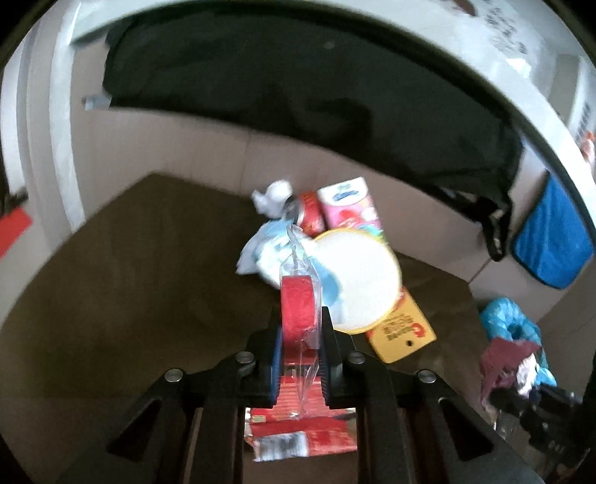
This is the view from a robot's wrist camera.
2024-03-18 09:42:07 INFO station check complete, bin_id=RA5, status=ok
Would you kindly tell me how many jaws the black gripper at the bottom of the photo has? The gripper has two jaws.
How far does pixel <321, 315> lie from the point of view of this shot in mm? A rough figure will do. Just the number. 110
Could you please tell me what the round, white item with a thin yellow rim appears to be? It appears to be a plate or a round lid.
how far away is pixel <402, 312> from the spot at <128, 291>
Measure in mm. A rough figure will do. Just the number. 286
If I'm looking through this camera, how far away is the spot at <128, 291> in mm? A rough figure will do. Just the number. 166
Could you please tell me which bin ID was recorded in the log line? The bin ID is RA5.
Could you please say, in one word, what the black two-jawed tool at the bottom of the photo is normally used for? Gripping
